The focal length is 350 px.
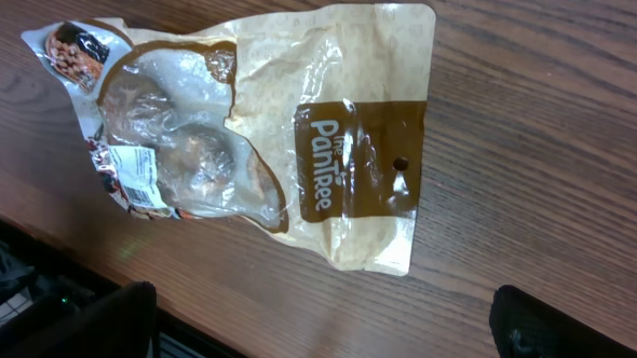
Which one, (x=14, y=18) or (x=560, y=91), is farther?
(x=14, y=18)

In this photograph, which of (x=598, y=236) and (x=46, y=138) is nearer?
(x=598, y=236)

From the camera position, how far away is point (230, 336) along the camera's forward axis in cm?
33.8

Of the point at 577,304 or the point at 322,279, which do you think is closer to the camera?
the point at 577,304

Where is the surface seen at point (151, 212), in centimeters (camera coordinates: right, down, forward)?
(-11.9, 2.4, 25.2)

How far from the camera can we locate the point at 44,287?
1.186 ft

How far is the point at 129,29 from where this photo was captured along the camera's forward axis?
199mm

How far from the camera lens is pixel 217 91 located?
192 millimetres

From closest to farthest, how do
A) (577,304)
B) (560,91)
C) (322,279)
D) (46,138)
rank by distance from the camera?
(560,91) < (577,304) < (322,279) < (46,138)

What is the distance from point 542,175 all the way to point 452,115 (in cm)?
5.2

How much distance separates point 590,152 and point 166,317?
1.246 feet

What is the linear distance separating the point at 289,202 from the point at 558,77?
14.1cm

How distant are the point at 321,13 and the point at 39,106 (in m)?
0.267

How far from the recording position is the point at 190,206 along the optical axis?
0.226 metres

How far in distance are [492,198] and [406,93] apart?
0.236 feet

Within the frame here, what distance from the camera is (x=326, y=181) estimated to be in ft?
0.616

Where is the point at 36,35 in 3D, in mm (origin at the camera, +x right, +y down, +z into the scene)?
(-162, -83, 201)

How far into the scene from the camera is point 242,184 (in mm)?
205

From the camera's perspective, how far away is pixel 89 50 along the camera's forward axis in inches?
7.93

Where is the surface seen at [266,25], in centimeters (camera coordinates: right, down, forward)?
(-2.7, -7.8, 17.7)

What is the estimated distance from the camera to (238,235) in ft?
0.883

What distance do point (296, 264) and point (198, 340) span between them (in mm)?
169

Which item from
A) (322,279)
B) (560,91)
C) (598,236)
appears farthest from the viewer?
(322,279)
